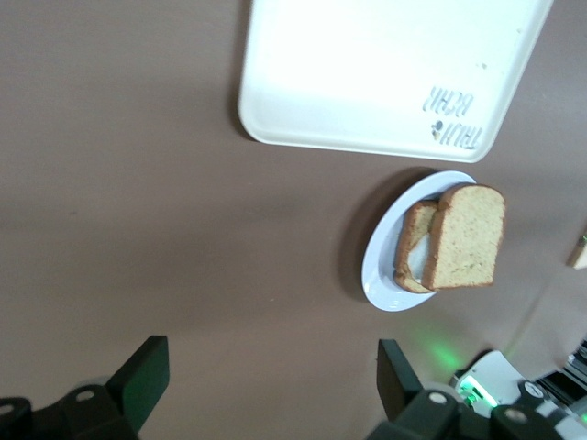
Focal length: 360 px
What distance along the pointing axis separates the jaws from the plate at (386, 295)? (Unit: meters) 0.342 m
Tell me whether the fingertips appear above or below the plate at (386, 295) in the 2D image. below
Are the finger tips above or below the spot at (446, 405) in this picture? above
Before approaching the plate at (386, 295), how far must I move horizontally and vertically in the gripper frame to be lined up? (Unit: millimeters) right by 139 mm, down by 71 mm
